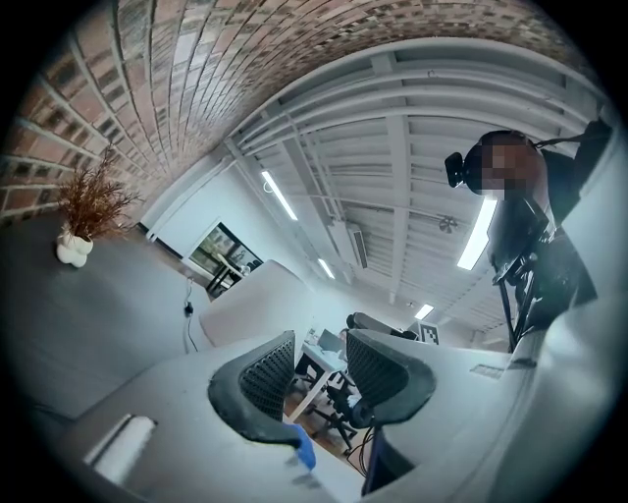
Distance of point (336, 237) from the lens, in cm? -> approximately 332.7 centimeters
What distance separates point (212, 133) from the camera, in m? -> approximately 1.163 meters
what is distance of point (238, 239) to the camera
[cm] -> approximately 384.2 centimeters
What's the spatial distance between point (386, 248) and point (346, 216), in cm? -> approximately 110.7 centimeters
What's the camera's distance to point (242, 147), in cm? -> approximately 235.7 centimeters
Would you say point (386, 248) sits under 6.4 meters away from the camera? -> yes
